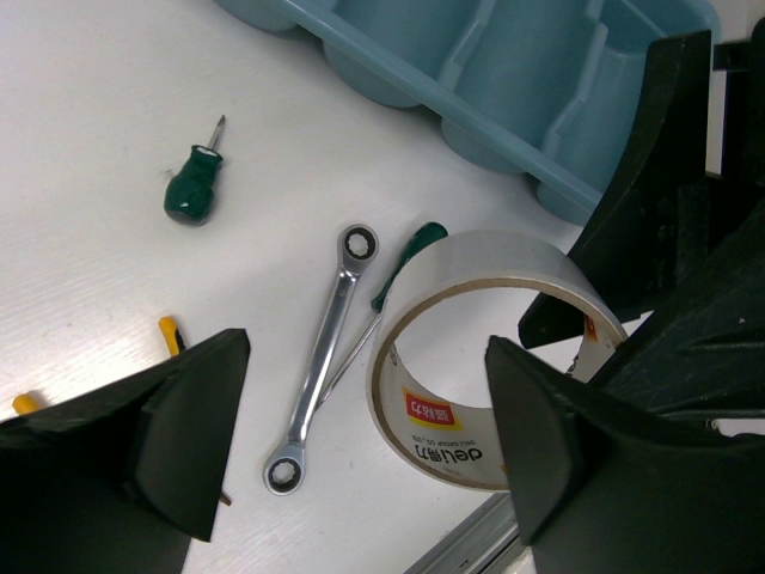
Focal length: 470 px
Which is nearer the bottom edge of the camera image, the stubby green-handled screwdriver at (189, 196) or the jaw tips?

The jaw tips are nearer the bottom of the camera image than the stubby green-handled screwdriver at (189, 196).

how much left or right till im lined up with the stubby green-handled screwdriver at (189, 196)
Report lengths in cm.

Should be 13.6cm left.

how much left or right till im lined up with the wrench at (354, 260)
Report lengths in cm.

Should be 2.0cm left.

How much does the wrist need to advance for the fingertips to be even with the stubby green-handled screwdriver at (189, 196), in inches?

7.3in forward.

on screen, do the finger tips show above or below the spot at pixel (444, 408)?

The finger tips appear above the spot at pixel (444, 408) in the picture.

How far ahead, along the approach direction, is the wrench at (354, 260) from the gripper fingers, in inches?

7.8in.

